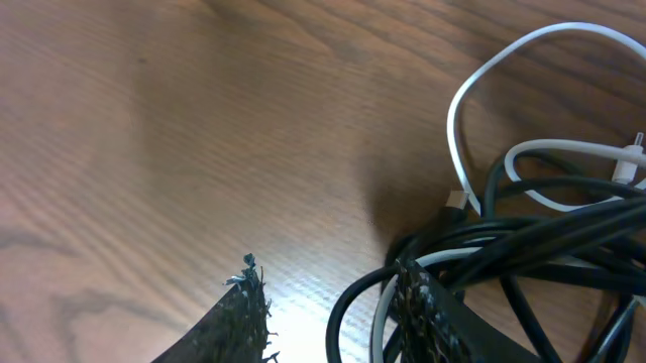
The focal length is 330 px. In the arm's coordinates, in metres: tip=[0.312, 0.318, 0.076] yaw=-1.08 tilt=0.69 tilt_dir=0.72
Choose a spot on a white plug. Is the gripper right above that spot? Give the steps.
White plug: at (624, 172)
Where the gripper would land: (349, 282)
Error right in the picture ≈ 0.132 m
Error up in the picture ≈ 0.051 m
Picture right, in the arm's axes = (cos(yaw), sin(yaw)) = (cos(-1.08), sin(-1.08)) = (0.471, -0.882)
Picture up, in the arm's axes = (-sin(yaw), cos(yaw)) = (0.882, 0.471)
Move = error right × picture right + error up × picture up = 0.132 × (0.471, -0.882) + 0.051 × (0.882, 0.471) = (0.107, -0.092) m
Goal = tip + move = (0.312, 0.318) + (0.107, -0.092) = (0.419, 0.226) m
Distance to move = √(0.107² + (-0.092)²) = 0.141 m
Lined up (within 0.02 m)? 0.141 ≥ 0.02, so no
